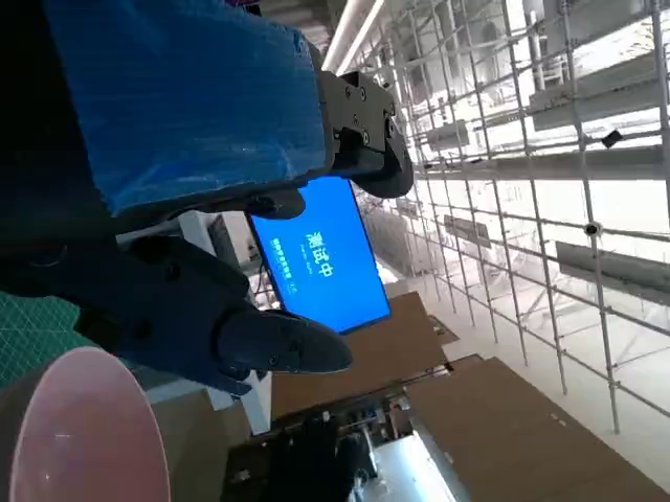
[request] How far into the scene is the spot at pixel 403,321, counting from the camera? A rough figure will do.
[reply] 4.0 m.
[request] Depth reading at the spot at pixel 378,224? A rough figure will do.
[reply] 6.3 m.
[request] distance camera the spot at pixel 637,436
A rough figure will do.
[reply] 2.7 m.
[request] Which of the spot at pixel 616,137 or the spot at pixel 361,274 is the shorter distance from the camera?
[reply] The spot at pixel 361,274.
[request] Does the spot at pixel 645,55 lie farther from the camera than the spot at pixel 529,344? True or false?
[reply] False.
